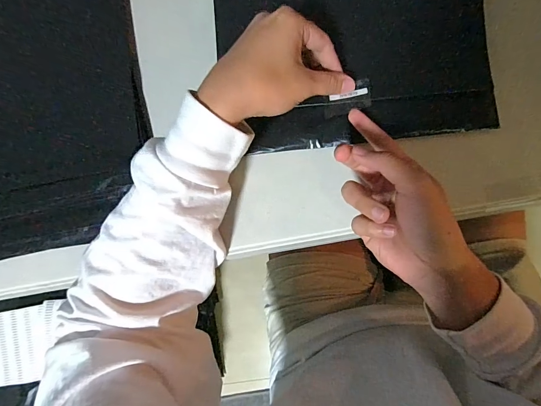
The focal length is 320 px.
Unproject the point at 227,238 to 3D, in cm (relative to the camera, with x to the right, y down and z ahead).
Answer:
(-4.3, 3.7, 34.0)

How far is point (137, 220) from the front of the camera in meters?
0.285

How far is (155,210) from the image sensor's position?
276 mm

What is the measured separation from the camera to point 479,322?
24.1 cm

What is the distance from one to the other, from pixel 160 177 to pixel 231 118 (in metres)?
0.075

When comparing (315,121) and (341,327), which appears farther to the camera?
(341,327)

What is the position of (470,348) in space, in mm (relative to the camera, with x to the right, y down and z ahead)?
(171, 124, 253)

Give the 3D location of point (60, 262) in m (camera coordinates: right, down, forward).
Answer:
(-0.237, 0.069, 0.393)

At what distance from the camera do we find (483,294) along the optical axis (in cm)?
23.4

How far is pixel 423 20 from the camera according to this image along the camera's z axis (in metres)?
0.309

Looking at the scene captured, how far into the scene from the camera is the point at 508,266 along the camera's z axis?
16.42 inches

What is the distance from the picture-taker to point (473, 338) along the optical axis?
248 millimetres

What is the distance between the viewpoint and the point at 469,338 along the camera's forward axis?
24.9 cm

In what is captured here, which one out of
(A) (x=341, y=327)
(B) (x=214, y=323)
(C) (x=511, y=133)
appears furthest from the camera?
(B) (x=214, y=323)

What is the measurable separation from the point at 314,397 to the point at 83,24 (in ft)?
2.234

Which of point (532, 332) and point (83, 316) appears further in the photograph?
point (83, 316)

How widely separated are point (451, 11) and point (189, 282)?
1.234ft

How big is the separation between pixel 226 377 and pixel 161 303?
879 millimetres

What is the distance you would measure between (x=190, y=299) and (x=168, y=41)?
302 millimetres

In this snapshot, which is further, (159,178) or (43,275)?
(43,275)

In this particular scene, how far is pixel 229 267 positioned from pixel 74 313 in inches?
31.55

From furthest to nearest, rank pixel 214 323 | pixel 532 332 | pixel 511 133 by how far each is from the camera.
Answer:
pixel 214 323, pixel 511 133, pixel 532 332

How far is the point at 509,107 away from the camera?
0.941 feet
